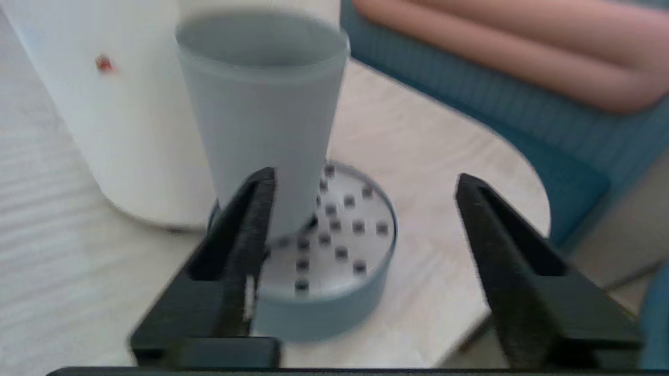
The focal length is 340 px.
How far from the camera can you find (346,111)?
1.501 ft

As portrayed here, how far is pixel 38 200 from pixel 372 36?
4.163 ft

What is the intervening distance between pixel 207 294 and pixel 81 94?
17.1 cm

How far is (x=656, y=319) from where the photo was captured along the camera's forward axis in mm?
627

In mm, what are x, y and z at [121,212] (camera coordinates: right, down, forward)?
(-169, 13, 269)

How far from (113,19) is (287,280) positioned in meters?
0.15

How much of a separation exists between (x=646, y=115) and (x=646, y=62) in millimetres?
133

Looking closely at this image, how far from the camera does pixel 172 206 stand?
0.23 m

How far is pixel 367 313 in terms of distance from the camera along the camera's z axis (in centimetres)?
22.0

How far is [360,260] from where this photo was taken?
7.66 inches

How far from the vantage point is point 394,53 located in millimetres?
1269

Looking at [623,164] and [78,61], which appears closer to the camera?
[78,61]

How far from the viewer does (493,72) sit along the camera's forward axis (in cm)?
100.6

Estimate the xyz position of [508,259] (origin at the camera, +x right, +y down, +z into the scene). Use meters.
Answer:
(0.049, 0.018, 0.094)

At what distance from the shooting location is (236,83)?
12.4 centimetres

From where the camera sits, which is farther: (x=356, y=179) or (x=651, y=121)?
(x=651, y=121)

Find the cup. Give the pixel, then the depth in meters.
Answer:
(262, 104), 0.132 meters

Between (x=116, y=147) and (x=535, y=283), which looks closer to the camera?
(x=535, y=283)
